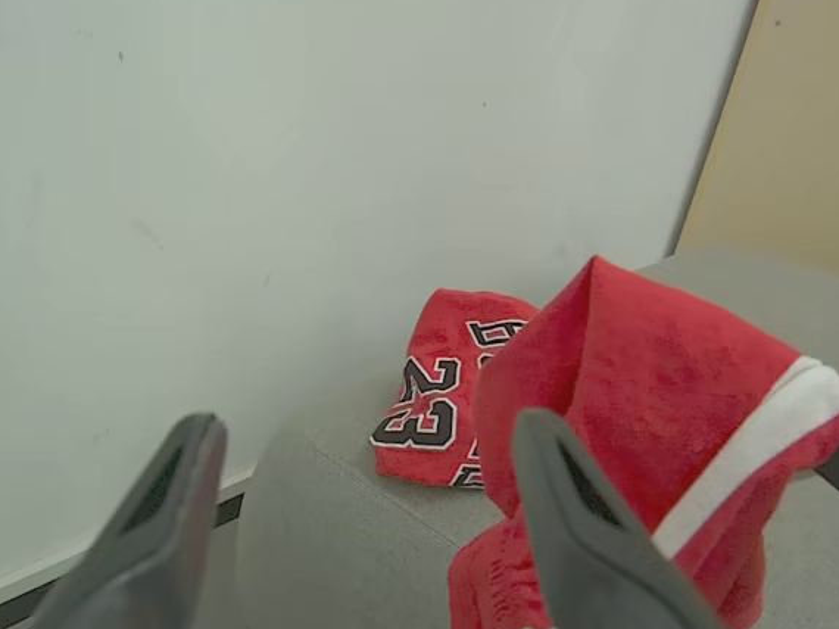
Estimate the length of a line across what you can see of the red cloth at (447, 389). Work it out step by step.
Real span ≈ 17.2 cm
Opposite edges: (420, 483), (477, 292)
Span in the image = √((477 − 420)² + (483 − 292)²) = 199 px
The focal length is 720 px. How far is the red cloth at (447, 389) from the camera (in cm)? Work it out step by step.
Distance = focal length × real span ÷ span in the image = 720 × 17.2 ÷ 199 = 62.2 cm
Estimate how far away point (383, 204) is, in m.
0.974
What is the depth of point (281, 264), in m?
0.884
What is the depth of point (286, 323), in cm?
93.5
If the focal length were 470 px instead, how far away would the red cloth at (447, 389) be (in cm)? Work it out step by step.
Distance = focal length × real span ÷ span in the image = 470 × 17.2 ÷ 199 = 40.6 cm
